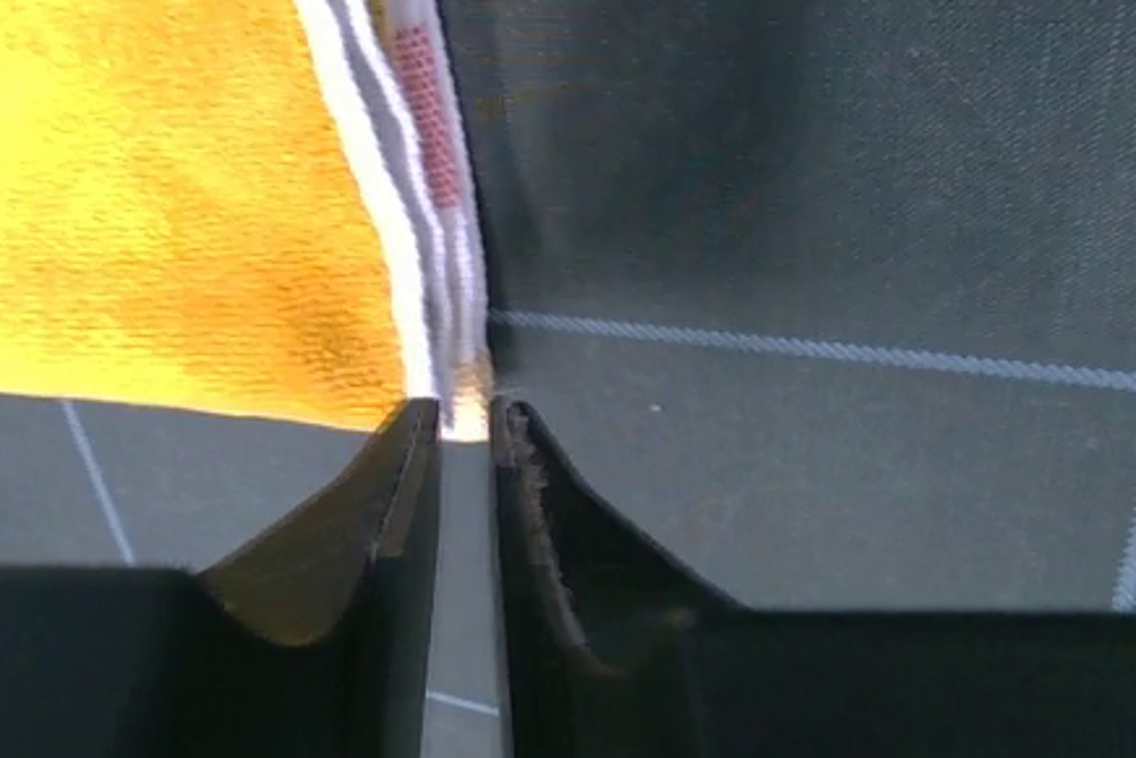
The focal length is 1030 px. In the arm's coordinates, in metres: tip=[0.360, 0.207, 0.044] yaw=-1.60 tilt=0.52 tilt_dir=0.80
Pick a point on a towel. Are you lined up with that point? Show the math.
Towel: pixel (48, 77)
Spot straight below the gripper: (533, 320)
Error right in the image ≈ -0.073 m
Error up in the image ≈ 0.040 m
Image right, in the arm's axes = (cos(yaw), sin(yaw)) = (cos(-1.60), sin(-1.60)) = (-0.029, -1.000)
Image up, in the arm's axes = (-sin(yaw), cos(yaw)) = (1.000, -0.029)
Move = error right · image right + error up · image up = -0.073 · (-0.029, -1.000) + 0.040 · (1.000, -0.029) = (0.042, 0.072) m
Goal = tip + move = (0.360, 0.207) + (0.042, 0.072) = (0.402, 0.279) m
Length of the move = √(0.042² + 0.072²) = 0.083 m
Lined up (within 0.02 m)? 0.083 ≥ 0.02, so no
